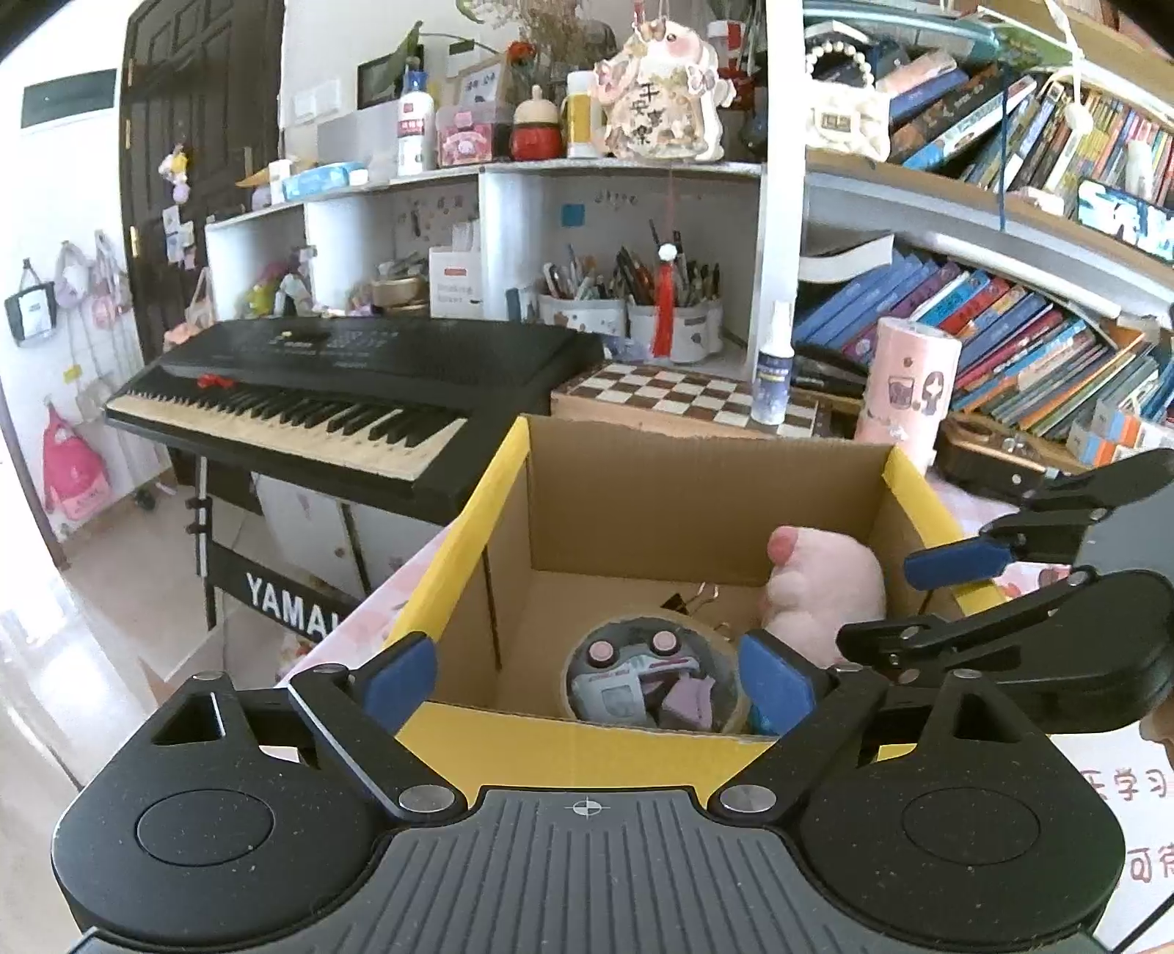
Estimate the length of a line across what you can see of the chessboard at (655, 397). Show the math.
Physical size ≈ 28.5 cm
Edges: (561, 386), (829, 419)
Size in the image = sqrt((829 - 561)^2 + (419 - 386)^2) = 270 px
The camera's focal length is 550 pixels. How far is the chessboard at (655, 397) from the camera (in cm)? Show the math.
Depth = focal length * physical size / size in the image = 550 * 28.5 / 270 = 58.1 cm
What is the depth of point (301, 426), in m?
0.58
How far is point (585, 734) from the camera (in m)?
0.14
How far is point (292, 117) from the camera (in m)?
0.95
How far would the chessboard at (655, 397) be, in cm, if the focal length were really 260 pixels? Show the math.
Depth = focal length * physical size / size in the image = 260 * 28.5 / 270 = 27.4 cm
